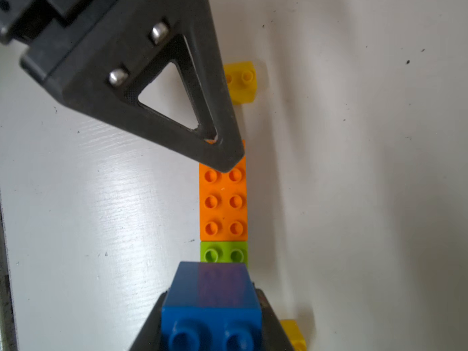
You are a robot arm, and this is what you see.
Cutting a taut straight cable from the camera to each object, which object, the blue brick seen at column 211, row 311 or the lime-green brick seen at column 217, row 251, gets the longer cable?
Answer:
The lime-green brick
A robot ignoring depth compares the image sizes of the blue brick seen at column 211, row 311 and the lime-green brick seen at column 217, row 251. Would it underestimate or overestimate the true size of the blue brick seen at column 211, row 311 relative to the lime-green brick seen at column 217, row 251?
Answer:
Overestimate
